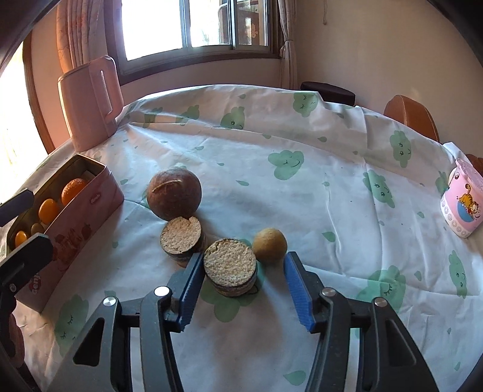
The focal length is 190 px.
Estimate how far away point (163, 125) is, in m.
0.302
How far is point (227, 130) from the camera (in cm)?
27.8
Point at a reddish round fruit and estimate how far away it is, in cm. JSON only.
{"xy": [173, 194], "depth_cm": 13.0}
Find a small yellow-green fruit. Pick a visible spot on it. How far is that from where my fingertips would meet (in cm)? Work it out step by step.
Where the fingertips would meet: pixel (245, 258), depth ≈ 12.9 cm
Small yellow-green fruit: pixel (269, 245), depth ≈ 12.4 cm
Ahead = object depth − fingertip depth = 12.4 − 12.9 = -0.5 cm
Right of the fingertips ≈ 1.6 cm
Down from the fingertips ≈ -1.1 cm
Straight-line distance = √(ahead² + right² + down²) = √((-0.5)² + 1.6² + (-1.1)²) = 2.0 cm
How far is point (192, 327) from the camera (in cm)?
10.2
